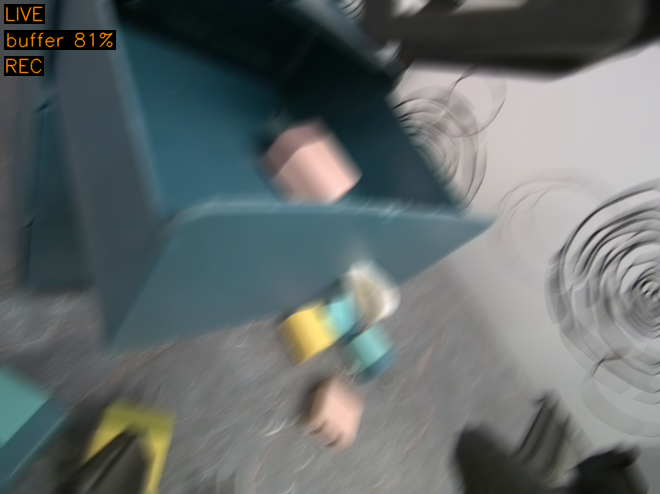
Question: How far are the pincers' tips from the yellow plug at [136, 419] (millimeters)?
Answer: 154 mm

